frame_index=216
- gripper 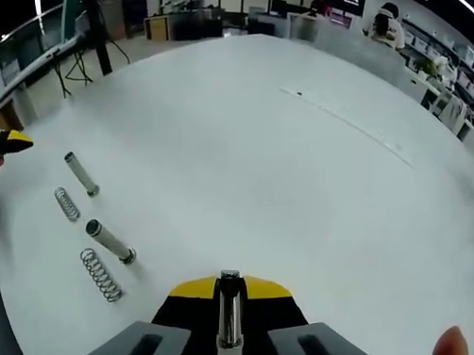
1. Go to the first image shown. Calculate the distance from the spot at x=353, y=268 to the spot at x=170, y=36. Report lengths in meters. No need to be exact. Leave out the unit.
5.49
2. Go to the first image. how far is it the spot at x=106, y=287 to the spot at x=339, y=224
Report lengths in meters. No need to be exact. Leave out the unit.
0.23
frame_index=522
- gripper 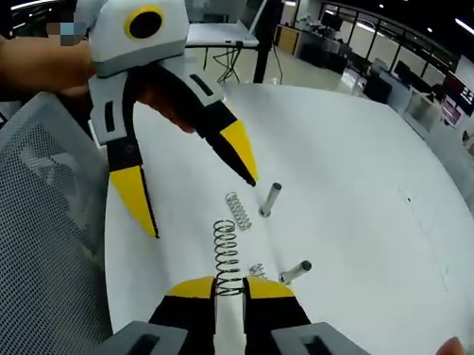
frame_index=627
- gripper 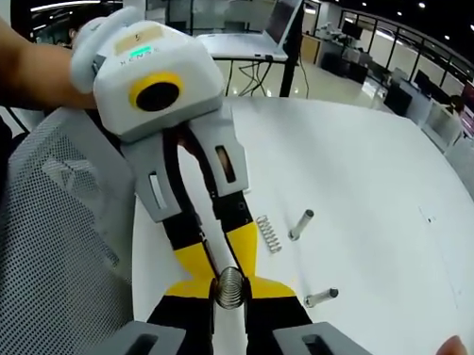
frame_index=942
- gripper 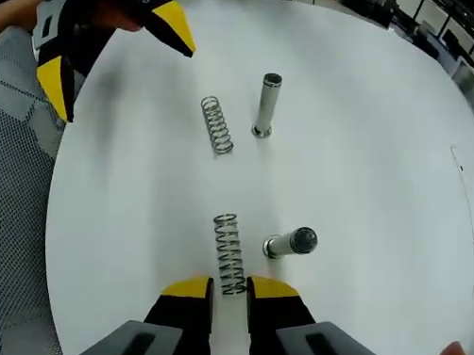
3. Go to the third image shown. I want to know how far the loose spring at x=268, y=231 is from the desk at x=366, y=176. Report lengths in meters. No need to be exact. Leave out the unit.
0.27
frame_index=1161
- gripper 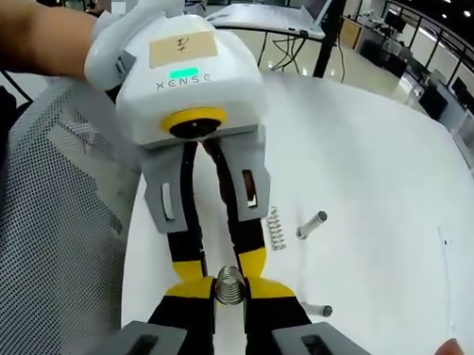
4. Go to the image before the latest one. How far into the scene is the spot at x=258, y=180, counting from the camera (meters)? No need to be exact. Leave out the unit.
0.15
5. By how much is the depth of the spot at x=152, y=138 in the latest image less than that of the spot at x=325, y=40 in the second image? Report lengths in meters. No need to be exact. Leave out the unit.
3.63
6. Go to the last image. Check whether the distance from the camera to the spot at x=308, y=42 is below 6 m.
Yes.
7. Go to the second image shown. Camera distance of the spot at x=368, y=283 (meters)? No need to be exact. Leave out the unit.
0.21
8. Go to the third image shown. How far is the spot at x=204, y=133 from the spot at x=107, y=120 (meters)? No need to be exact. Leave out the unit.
0.06
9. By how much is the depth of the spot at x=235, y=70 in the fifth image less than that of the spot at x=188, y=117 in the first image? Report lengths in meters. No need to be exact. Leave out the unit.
0.22
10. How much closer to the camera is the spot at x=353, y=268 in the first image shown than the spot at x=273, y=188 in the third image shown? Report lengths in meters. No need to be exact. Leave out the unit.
0.16
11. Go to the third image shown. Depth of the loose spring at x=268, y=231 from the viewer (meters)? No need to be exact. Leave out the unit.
0.26
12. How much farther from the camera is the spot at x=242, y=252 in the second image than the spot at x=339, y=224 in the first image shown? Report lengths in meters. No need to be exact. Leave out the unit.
0.05
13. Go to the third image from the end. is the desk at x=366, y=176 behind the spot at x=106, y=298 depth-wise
Yes.
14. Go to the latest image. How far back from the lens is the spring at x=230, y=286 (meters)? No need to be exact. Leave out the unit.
0.11
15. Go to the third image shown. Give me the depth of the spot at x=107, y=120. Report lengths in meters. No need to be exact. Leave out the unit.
0.09
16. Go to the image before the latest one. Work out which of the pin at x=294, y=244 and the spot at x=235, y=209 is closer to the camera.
pin at x=294, y=244
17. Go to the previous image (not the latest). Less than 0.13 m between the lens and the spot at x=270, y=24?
No.
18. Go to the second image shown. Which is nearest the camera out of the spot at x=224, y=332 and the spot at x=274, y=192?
spot at x=224, y=332
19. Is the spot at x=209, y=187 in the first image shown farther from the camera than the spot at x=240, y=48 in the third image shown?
No.
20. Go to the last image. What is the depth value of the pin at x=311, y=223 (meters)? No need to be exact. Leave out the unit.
0.20
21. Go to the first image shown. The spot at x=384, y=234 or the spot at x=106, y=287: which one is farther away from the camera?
spot at x=384, y=234
